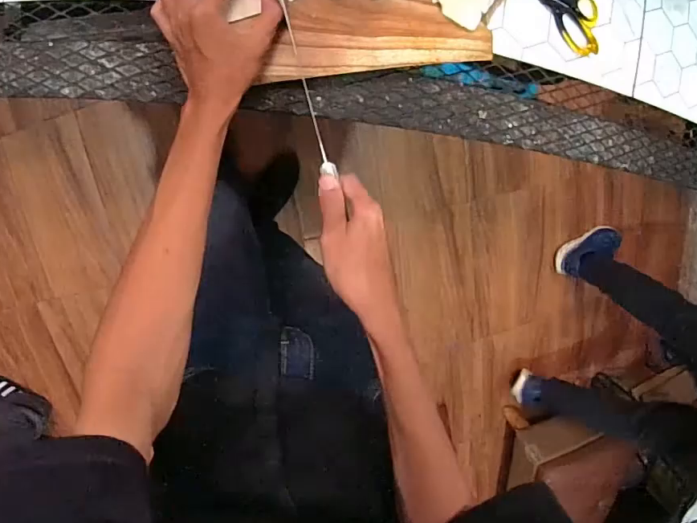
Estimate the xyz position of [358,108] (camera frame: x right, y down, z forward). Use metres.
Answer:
(0.012, -0.153, 0.480)

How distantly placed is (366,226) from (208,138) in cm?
14.9

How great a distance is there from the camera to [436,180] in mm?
1355

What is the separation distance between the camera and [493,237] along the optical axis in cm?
148.1

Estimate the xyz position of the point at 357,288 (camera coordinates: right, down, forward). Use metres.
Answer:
(0.007, 0.021, 0.388)

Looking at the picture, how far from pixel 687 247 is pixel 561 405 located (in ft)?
2.897

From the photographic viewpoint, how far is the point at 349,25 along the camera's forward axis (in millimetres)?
418

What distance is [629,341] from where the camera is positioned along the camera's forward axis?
1.752 meters

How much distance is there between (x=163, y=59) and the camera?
41.7 centimetres

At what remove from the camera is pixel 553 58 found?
490mm

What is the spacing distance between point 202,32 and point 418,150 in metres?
0.991

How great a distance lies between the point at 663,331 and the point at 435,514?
6.175 feet

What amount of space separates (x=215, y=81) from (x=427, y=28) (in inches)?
8.15

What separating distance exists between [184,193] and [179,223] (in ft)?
0.085

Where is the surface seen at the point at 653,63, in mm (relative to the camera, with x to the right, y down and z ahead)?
(410, -244, 514)

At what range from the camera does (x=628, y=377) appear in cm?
185.8

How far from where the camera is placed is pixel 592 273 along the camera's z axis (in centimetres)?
158.2

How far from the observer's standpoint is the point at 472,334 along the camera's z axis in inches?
63.18
